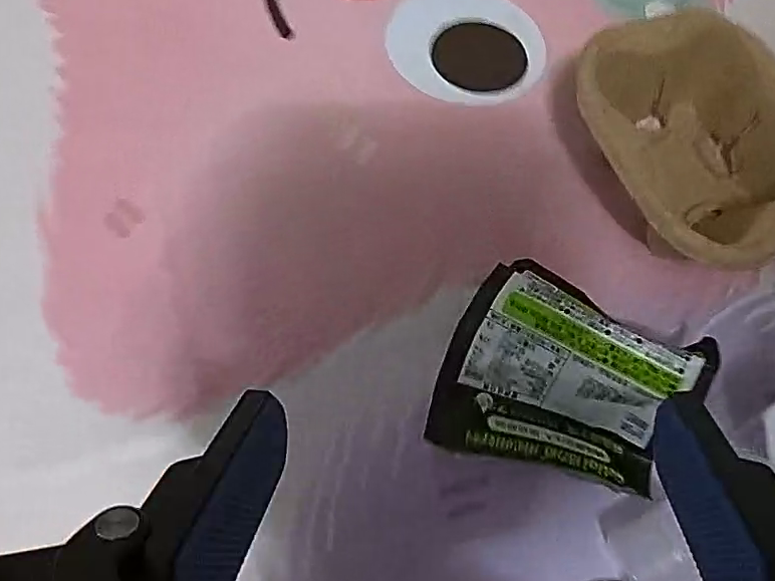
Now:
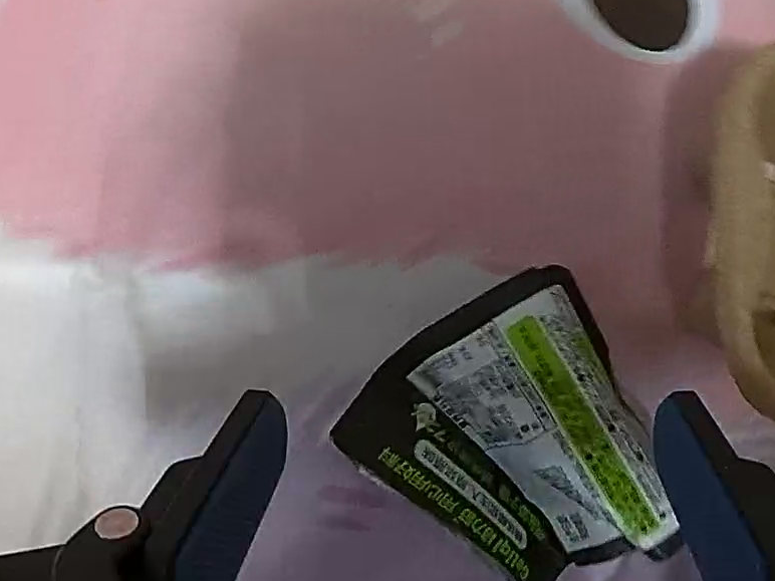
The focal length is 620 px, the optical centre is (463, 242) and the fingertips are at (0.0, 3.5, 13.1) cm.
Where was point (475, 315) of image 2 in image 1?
[478, 312]
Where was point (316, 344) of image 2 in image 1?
[385, 388]
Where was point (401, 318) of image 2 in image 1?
[434, 342]
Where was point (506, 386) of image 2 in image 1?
[523, 345]
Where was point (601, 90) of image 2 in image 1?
[491, 132]
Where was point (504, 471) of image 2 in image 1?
[562, 414]
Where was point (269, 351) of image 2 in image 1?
[357, 407]
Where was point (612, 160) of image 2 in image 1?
[527, 173]
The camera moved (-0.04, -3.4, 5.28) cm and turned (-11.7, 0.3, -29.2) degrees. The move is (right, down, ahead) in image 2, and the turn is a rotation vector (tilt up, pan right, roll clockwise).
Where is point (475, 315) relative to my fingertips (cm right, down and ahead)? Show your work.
In image 1: (478, 312)
Lens distortion: small
Corrected for the turn = (478, 312) rotated by (11.7, -0.3, 29.2) degrees = (471, 188)
Shift in y = 188 - 315 = -127 px
Pixels from centre = 188 - 242 = -54 px
Depth = (focal length · move down - pixels from centre · move ahead) / shift = (620 · (-3.4) - (-54) · 5.28) / (-127) = (-2108 - (-285.12)) / (-127) = -1822.88 / (-127) = 14.4 cm
Right of the camera = (x - centre x) · depth / focal length = (475 - 463) · 14.4 / 620 = 0.3 cm
Down from the camera = (y - centre y) · depth / focal length = (315 - 242) · 14.4 / 620 = 1.7 cm
Offset = (right, down, depth) - fingertips = (0.3, 1.7, 14.4) - (0.0, 3.5, 13.1) = (0.3, -1.8, 1.3) cm
Between the fingers? no
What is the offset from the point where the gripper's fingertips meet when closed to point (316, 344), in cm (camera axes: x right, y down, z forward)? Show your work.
In image 1: (385, 388)
Lens distortion: small
Corrected for the turn = (385, 388) rotated by (11.7, -0.3, 29.2) degrees = (354, 208)
Shift in y = 208 - 344 = -136 px
Pixels from centre = 208 - 242 = -34 px
Depth = (focal length · move down - pixels from centre · move ahead) / shift = (620 · (-3.4) - (-34) · 5.28) / (-136) = (-2108 - (-179.52)) / (-136) = -1928.48 / (-136) = 14.2 cm
Right of the camera = (x - centre x) · depth / focal length = (316 - 463) · 14.2 / 620 = -3.4 cm
Down from the camera = (y - centre y) · depth / focal length = (344 - 242) · 14.2 / 620 = 2.3 cm
Offset = (right, down, depth) - fingertips = (-3.4, 2.3, 14.2) - (0.0, 3.5, 13.1) = (-3.4, -1.2, 1.1) cm
Between the fingers? maybe
